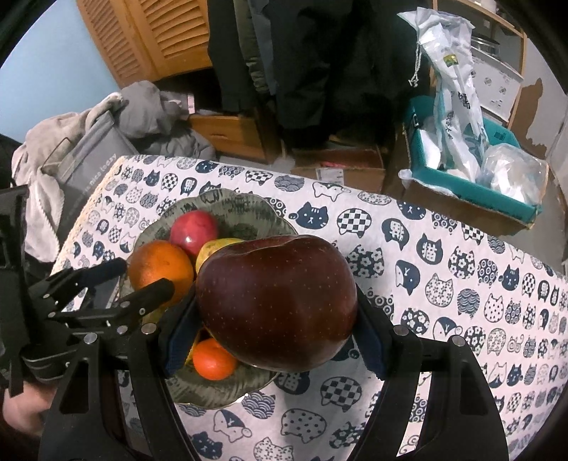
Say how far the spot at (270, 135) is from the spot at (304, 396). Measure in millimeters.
approx 768 millimeters
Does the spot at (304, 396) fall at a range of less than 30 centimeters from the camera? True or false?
true
